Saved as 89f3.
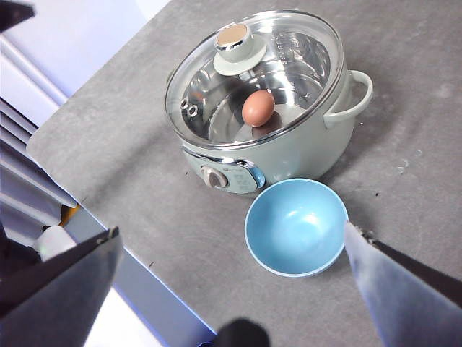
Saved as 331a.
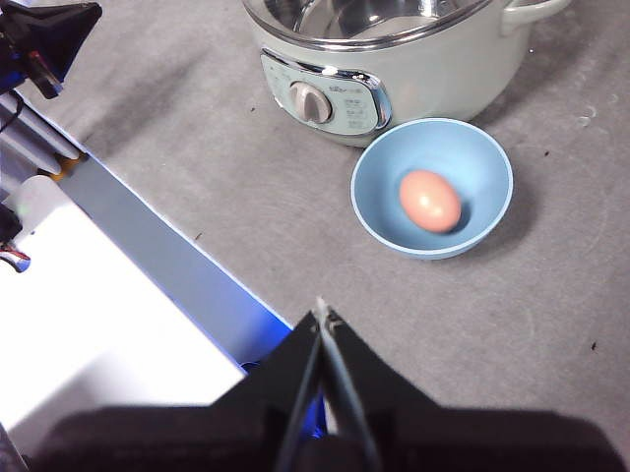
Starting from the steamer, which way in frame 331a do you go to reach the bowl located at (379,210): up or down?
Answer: down
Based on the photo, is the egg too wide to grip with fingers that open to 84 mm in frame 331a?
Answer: no
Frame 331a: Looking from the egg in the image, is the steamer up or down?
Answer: up
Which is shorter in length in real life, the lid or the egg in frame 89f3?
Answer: the egg
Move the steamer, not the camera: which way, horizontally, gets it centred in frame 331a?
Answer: left
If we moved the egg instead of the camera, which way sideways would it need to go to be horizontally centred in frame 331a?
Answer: left
